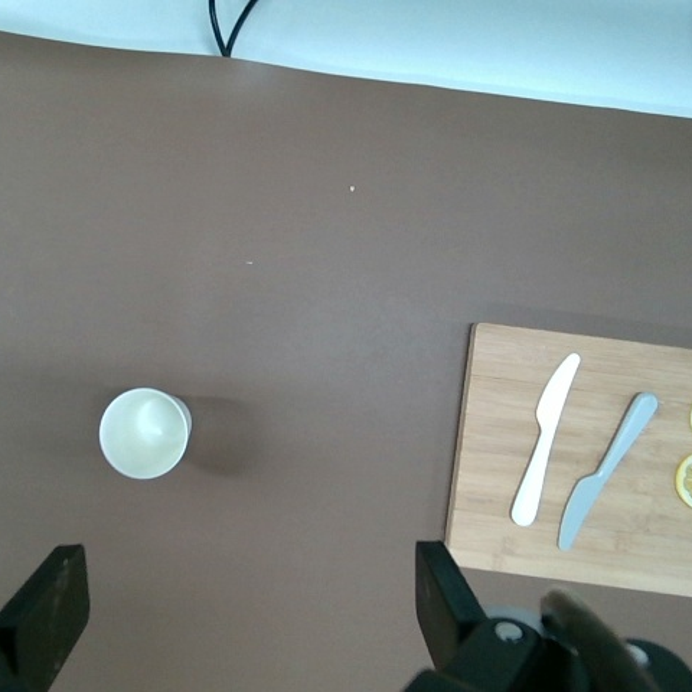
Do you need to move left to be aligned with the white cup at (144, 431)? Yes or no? Yes.
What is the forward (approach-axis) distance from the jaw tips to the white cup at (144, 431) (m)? 0.386
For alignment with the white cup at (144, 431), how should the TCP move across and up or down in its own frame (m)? 0.127 left, 0.068 down
